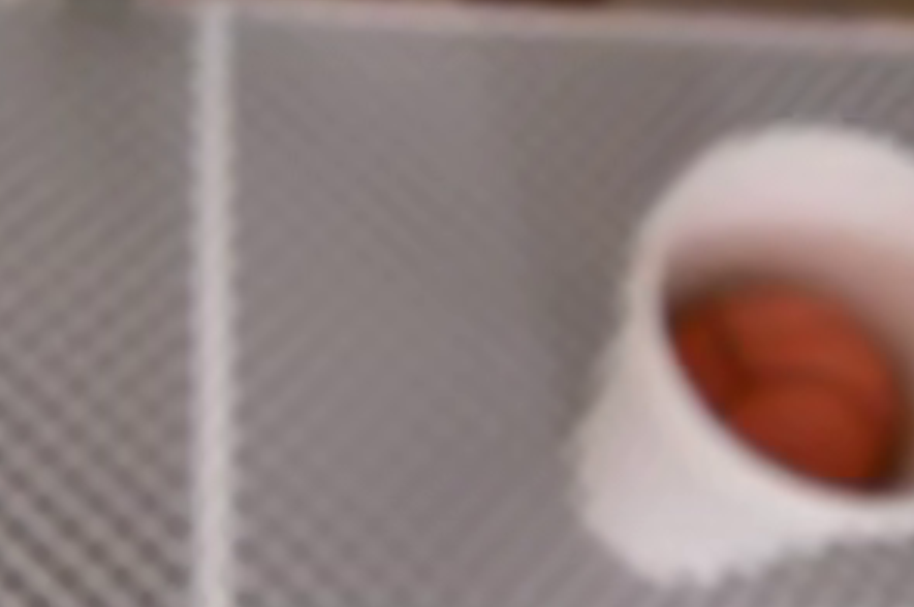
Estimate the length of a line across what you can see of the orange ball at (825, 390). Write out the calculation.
Real size ≈ 6.3 cm
Edges: (677, 306), (909, 438)
Apparent size = √((909 − 677)² + (438 − 306)²) = 267 px
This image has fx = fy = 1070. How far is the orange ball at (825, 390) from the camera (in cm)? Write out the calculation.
Depth = focal length × real size / apparent size = 1070 × 6.3 / 267 = 25.2 cm
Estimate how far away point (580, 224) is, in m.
0.322
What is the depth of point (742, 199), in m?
0.245
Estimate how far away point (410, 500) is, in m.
0.287
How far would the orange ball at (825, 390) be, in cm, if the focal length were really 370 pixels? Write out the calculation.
Depth = focal length × real size / apparent size = 370 × 6.3 / 267 = 8.7 cm
